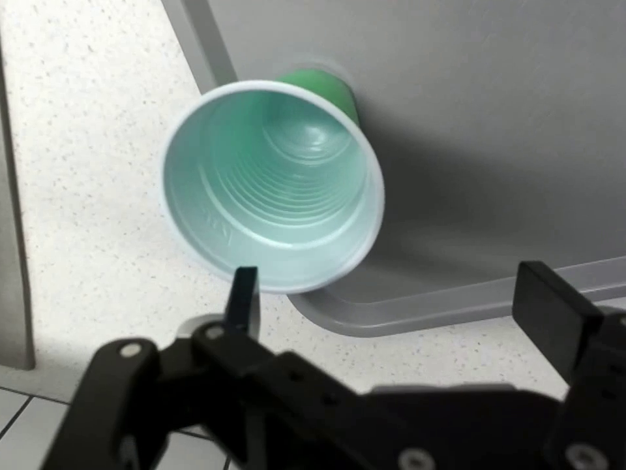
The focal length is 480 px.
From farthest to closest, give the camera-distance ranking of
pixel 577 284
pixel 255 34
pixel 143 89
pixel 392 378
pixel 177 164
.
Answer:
1. pixel 392 378
2. pixel 577 284
3. pixel 143 89
4. pixel 255 34
5. pixel 177 164

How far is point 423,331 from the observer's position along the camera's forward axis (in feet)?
1.207

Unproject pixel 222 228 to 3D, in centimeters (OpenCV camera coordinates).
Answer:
(-4.3, -0.3, 22.6)

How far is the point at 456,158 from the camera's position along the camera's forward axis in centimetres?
29.5

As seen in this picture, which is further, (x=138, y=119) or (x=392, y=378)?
(x=392, y=378)

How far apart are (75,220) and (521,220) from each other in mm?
315

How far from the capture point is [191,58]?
0.266 meters

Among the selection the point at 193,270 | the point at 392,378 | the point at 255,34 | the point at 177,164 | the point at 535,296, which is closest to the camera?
the point at 535,296

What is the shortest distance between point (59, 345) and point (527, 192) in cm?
40.1

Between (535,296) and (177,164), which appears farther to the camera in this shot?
(177,164)

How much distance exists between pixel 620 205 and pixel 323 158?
18.5cm

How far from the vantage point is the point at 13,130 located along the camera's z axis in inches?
12.67

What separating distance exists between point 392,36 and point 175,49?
0.128 metres

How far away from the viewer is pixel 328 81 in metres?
0.256

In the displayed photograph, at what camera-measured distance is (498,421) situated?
0.284 feet

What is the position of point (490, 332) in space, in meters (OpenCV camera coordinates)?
(0.132, 0.073, 0.360)

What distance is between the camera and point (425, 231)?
0.322 m

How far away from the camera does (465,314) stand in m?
0.333

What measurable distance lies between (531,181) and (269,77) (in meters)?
0.172

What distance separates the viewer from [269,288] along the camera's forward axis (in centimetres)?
21.1

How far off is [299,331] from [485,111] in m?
0.212

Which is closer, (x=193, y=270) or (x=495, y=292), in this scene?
(x=495, y=292)

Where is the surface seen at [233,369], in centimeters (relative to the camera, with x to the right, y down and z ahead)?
(-1.6, 2.7, 9.6)
